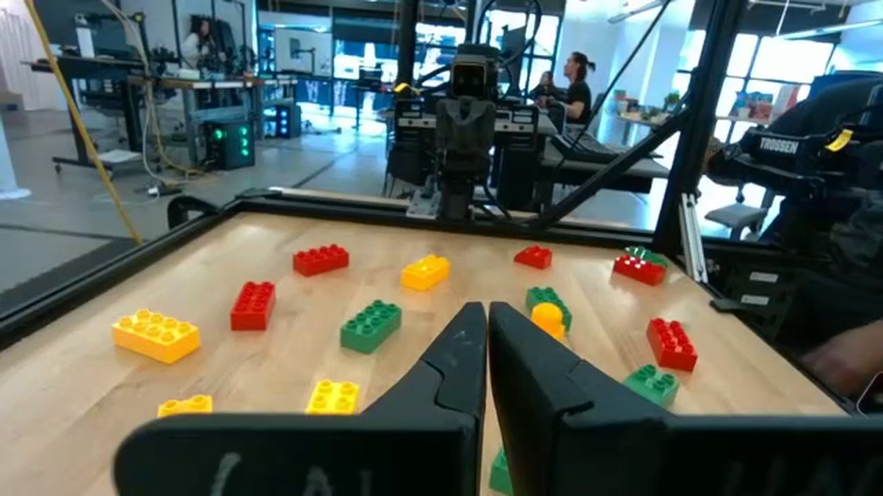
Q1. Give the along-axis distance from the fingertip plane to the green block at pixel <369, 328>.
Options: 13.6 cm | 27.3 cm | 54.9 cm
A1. 27.3 cm

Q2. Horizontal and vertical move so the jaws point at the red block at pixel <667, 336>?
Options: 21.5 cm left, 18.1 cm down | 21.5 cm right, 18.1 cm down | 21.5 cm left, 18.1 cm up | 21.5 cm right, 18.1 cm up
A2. 21.5 cm right, 18.1 cm down

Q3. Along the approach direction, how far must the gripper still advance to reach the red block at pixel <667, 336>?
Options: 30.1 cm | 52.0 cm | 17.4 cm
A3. 30.1 cm

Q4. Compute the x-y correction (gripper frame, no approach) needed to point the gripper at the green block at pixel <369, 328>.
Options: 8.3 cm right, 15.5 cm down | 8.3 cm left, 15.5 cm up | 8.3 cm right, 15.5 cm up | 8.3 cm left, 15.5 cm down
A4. 8.3 cm left, 15.5 cm down

